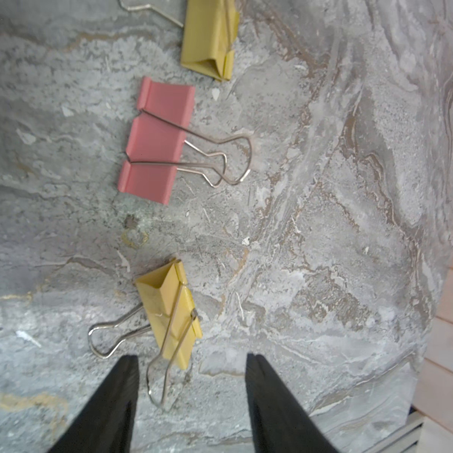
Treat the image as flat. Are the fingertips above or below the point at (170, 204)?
below
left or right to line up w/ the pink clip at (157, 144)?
left
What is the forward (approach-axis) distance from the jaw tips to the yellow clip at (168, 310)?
about 1.3 in
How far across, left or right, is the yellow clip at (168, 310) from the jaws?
left: 0.6 in
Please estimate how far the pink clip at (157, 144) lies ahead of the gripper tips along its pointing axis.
about 2.4 in
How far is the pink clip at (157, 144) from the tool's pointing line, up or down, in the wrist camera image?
up: 2.6 in
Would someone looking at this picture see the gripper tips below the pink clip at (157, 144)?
yes
